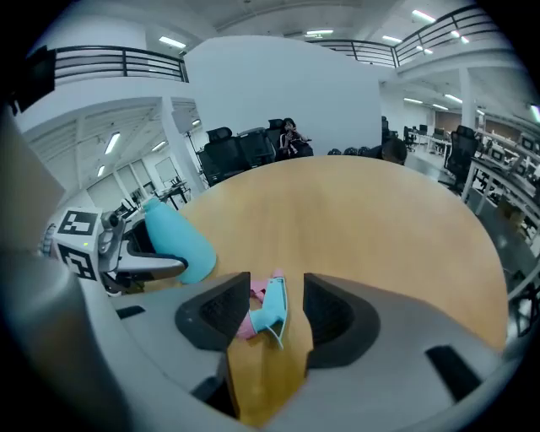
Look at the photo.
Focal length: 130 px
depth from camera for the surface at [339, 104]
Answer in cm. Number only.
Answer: 169.2
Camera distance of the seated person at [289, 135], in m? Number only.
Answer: 1.781
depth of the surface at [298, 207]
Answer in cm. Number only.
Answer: 28.7
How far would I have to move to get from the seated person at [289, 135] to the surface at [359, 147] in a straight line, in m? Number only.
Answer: 1.476
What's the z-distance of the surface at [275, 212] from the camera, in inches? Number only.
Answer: 11.6
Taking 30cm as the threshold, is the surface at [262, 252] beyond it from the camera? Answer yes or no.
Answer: No.
